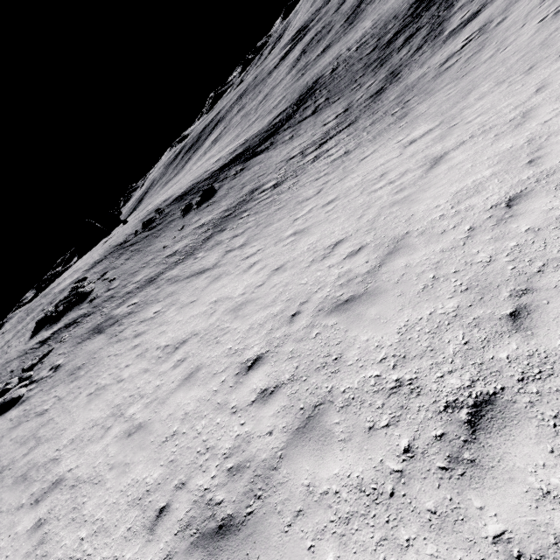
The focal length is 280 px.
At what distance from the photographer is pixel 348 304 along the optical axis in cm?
579

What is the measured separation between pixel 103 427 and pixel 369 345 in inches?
300

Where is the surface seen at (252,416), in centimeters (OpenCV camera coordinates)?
(-48, 240, 490)

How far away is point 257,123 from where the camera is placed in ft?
139

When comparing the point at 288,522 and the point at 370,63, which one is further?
the point at 370,63

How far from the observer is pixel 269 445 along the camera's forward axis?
14.0 feet

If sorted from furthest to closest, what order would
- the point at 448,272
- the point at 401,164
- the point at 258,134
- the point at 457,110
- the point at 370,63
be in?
the point at 258,134
the point at 370,63
the point at 457,110
the point at 401,164
the point at 448,272

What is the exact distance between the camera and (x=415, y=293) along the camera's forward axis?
193 inches

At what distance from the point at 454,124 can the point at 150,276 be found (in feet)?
59.7

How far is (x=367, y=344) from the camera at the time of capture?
468cm

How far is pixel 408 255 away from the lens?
19.4 feet

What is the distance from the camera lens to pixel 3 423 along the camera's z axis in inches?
461

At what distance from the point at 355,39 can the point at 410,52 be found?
17.7 m

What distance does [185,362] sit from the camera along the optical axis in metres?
8.00

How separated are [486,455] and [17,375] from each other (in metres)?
21.9

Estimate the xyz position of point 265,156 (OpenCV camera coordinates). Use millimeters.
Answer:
(-1476, -12658, 28625)

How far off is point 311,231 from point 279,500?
8421mm

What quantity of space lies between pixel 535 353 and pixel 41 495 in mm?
10324

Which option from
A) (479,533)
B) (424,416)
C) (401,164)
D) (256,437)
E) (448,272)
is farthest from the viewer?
(401,164)

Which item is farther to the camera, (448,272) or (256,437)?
(448,272)

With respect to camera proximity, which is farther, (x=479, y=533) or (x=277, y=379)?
(x=277, y=379)

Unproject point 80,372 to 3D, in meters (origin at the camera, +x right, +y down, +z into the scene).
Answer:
(-8.54, 3.96, 12.01)

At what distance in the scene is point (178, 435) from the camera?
564cm
